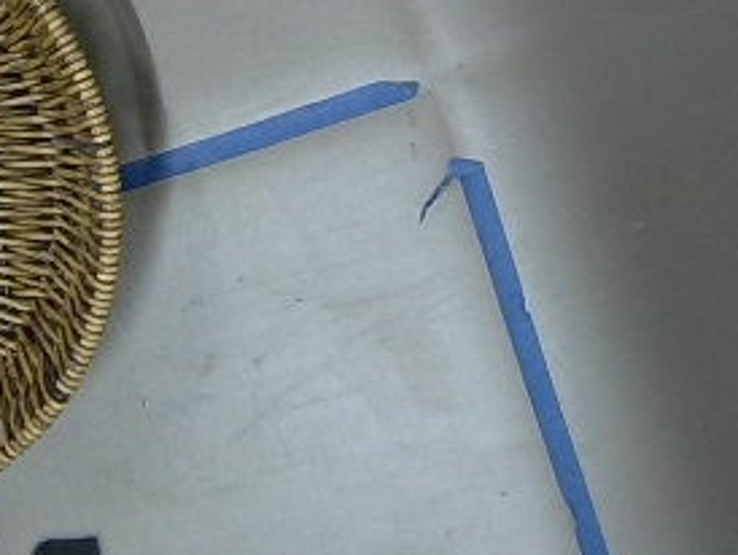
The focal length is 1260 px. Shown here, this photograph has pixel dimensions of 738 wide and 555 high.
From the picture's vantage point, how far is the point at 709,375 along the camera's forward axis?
1.536 ft

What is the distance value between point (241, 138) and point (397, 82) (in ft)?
0.20

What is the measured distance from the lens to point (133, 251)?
1.575 feet

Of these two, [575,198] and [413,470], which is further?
[413,470]

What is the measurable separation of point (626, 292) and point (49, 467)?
23.7 cm

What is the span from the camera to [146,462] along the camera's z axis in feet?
1.66

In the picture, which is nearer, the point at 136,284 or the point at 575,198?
the point at 575,198

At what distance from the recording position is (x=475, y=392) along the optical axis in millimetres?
480

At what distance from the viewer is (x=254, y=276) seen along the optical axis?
1.565ft

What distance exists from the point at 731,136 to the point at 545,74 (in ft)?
0.23

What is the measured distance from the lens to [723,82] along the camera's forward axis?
43.6 cm

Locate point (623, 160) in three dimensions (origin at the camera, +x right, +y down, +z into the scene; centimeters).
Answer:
(9.1, -4.2, 44.8)

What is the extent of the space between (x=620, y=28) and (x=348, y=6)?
9.6 cm

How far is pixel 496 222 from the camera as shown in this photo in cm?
46.0

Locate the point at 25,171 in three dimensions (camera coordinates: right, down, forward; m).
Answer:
(-0.126, -0.039, 0.463)

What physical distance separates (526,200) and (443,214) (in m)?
0.03

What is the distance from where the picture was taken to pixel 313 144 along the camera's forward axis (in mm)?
460

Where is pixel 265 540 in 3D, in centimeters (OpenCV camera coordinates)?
(-4.1, 10.3, 50.9)

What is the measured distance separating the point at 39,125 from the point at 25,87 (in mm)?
14

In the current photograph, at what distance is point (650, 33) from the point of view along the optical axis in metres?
0.43

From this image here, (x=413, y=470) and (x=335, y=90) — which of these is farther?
(x=413, y=470)
